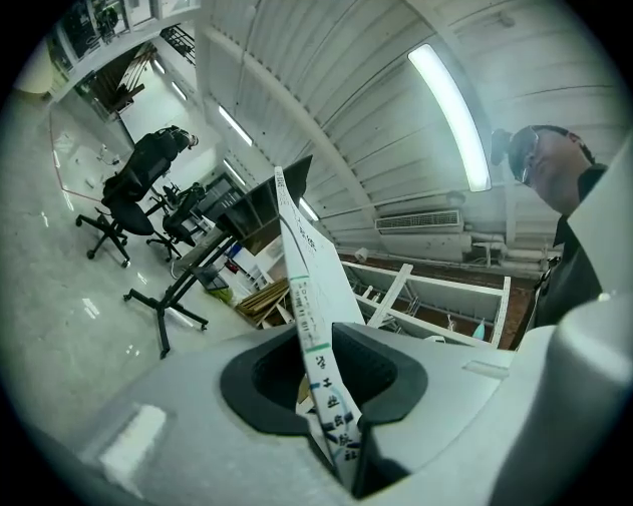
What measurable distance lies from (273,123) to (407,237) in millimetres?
3060

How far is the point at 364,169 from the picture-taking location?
1970 mm

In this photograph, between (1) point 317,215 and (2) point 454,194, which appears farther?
(1) point 317,215

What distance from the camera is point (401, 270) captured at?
4.998 feet

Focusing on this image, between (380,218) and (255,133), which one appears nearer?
(380,218)

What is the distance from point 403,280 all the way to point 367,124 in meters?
1.816

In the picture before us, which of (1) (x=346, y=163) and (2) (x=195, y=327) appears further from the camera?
(1) (x=346, y=163)

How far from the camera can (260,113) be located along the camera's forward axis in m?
2.167

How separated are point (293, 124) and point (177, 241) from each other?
8.678 feet

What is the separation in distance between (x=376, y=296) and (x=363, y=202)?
148.1cm

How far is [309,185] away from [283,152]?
90.7 cm

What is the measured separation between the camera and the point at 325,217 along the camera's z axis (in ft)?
12.512

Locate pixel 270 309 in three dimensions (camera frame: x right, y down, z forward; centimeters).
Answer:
(-88.0, 107.8, 274.4)

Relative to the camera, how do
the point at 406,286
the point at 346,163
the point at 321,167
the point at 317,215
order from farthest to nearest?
the point at 317,215
the point at 321,167
the point at 346,163
the point at 406,286

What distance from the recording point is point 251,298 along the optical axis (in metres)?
2.724

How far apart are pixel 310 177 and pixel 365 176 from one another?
129.1 cm

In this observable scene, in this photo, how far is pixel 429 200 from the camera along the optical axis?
162.3cm

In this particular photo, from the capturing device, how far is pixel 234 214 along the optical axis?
2.478 feet

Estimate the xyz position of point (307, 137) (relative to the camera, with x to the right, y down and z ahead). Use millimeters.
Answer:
(-151, -1894, 2115)

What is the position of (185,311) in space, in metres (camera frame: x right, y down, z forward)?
(-1.255, 0.567, 1.138)

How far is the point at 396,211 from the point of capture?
7.123 ft

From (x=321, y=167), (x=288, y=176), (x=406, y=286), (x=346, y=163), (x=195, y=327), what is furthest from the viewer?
(x=321, y=167)

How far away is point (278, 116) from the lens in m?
2.038
